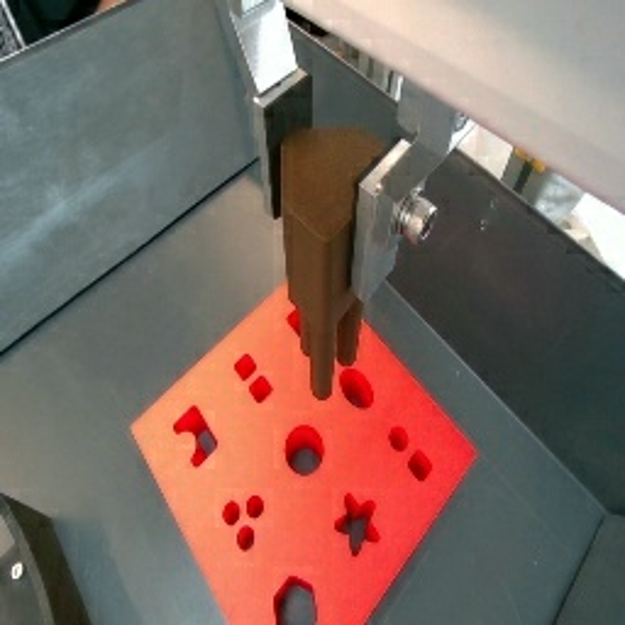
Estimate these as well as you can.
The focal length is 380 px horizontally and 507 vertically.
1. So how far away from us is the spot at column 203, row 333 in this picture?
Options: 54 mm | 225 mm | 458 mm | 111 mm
458 mm
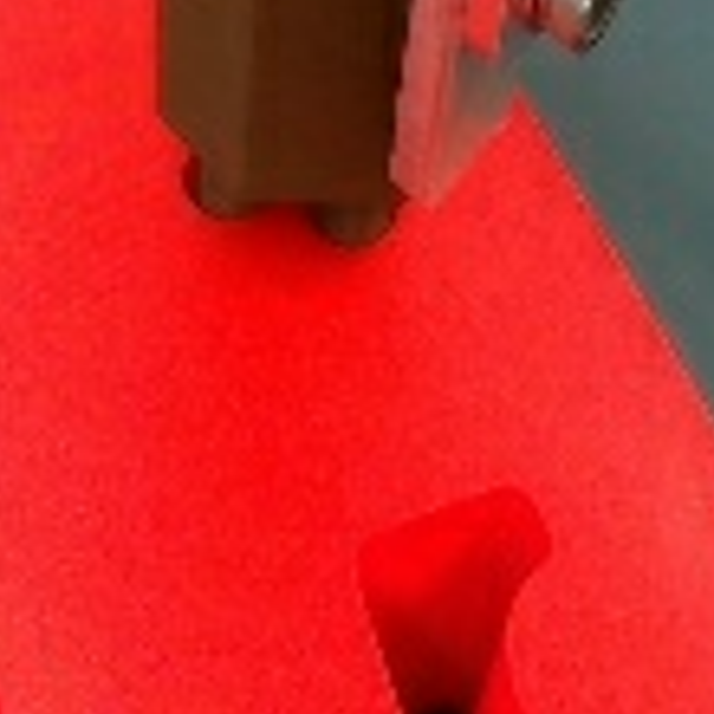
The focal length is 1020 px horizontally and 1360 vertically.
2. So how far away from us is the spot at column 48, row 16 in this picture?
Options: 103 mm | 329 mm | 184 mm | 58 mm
184 mm
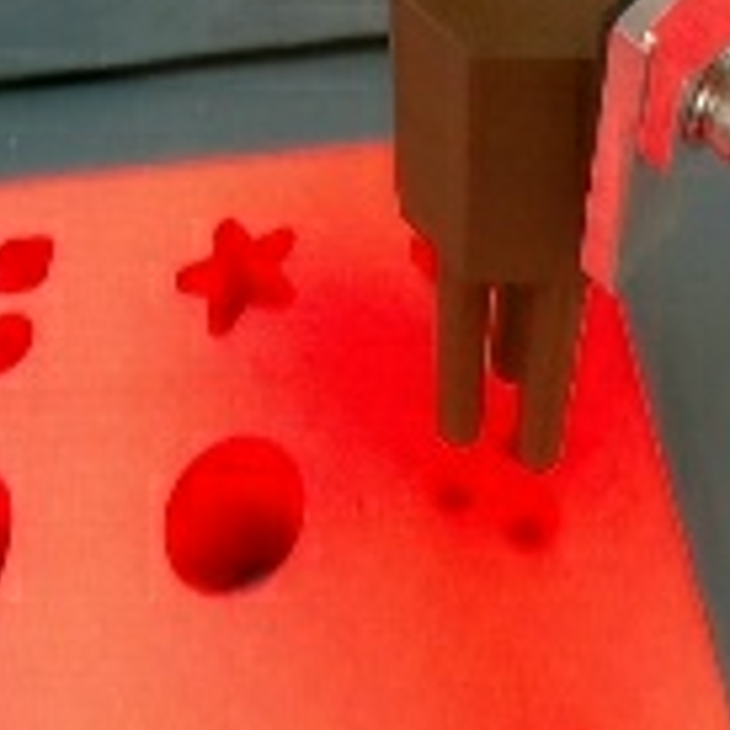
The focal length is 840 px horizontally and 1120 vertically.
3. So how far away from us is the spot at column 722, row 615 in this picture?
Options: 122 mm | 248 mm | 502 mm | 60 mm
248 mm
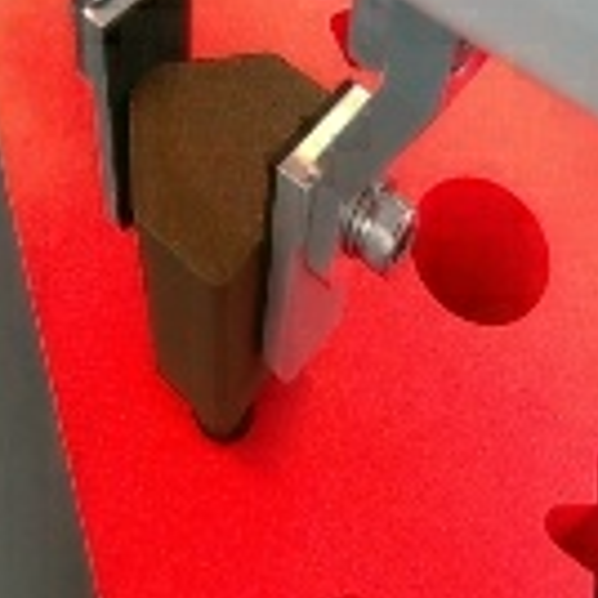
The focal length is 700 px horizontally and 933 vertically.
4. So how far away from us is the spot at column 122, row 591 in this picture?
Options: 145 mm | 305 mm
145 mm
